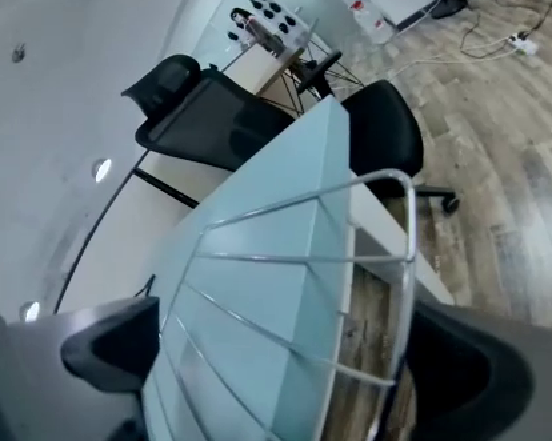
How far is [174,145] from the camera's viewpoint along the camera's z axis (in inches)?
22.36

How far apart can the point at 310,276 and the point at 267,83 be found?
1042mm

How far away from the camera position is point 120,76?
229.9 centimetres

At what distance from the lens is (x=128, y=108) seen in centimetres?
289.9

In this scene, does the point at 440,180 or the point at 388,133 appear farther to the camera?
the point at 440,180

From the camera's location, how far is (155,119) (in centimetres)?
57.1

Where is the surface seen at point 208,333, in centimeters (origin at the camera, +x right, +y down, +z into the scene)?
(-4.3, 7.4, 11.9)

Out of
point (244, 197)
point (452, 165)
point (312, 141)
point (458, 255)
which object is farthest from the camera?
point (452, 165)

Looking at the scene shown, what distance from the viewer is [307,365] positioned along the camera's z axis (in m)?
0.071

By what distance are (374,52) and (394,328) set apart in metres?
2.554

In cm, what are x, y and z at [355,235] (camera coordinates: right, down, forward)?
(7.1, 1.4, 17.3)

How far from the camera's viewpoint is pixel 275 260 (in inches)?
3.95

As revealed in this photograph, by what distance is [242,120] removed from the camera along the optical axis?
705 millimetres

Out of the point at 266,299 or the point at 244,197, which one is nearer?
the point at 266,299

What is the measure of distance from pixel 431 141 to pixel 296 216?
3.619 ft

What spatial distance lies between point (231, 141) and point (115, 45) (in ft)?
10.905

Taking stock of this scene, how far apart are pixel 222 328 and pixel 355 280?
86.6 centimetres

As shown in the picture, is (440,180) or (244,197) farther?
(440,180)

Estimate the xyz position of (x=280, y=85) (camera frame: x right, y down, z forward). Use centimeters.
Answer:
(3.0, -88.6, 115.4)

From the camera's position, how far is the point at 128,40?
1.816 metres

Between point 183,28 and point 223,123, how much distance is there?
3.291 metres

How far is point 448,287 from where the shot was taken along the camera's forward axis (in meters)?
0.545

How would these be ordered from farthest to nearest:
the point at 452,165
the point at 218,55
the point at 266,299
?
the point at 218,55 → the point at 452,165 → the point at 266,299
